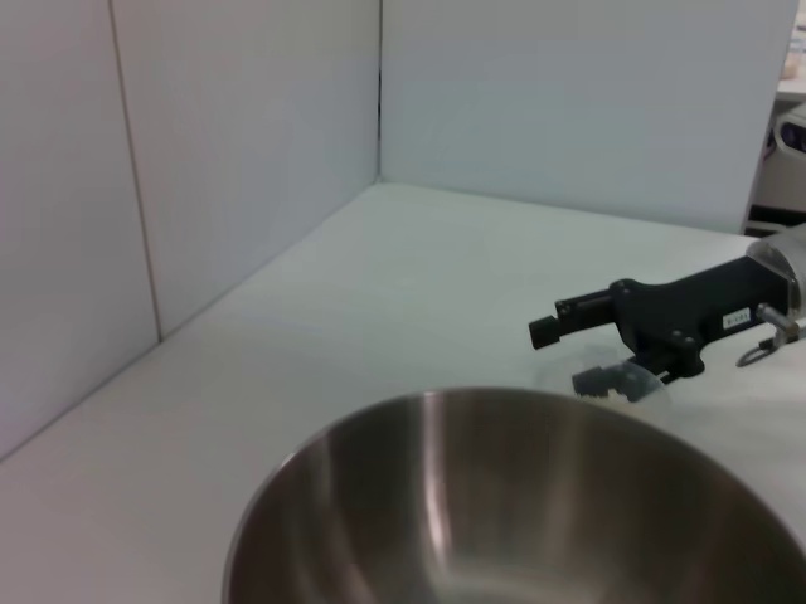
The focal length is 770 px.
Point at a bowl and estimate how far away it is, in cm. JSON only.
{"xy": [504, 505], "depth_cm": 40.7}
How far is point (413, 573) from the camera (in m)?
0.387
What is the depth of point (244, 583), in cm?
29.4
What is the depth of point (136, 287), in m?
0.544
